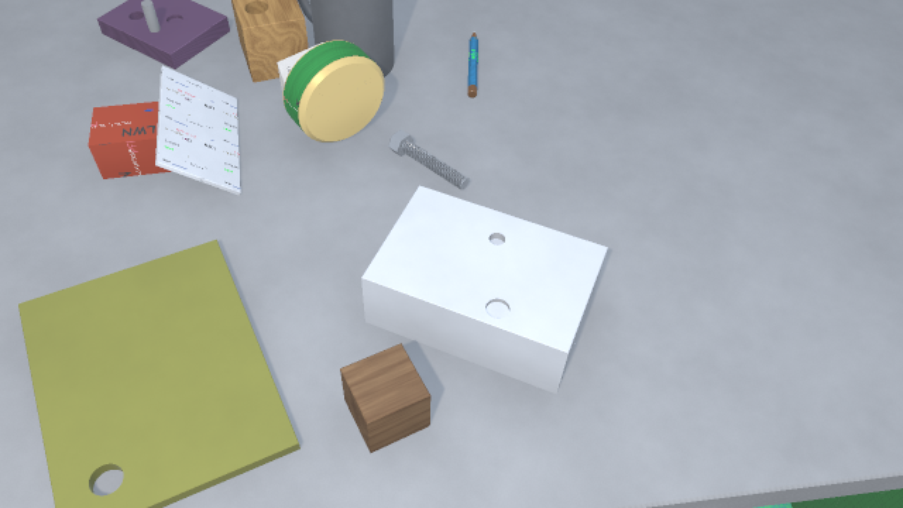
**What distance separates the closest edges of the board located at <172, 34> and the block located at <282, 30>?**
roughly 2.0 cm

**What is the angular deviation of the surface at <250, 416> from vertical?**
roughly 90 degrees

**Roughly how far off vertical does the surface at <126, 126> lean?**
roughly 90 degrees

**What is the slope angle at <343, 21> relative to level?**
roughly 90 degrees

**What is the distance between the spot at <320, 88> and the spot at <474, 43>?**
roughly 21.0 cm

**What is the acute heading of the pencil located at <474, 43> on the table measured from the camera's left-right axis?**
roughly 88 degrees

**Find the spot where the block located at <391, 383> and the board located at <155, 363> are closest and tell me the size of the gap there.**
roughly 3.9 cm

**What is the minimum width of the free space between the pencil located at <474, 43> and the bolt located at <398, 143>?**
roughly 8.6 cm

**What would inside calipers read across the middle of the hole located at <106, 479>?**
roughly 2.1 cm

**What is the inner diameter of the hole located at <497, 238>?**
roughly 1.2 cm

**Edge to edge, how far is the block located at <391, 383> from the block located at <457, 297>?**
roughly 3.0 cm

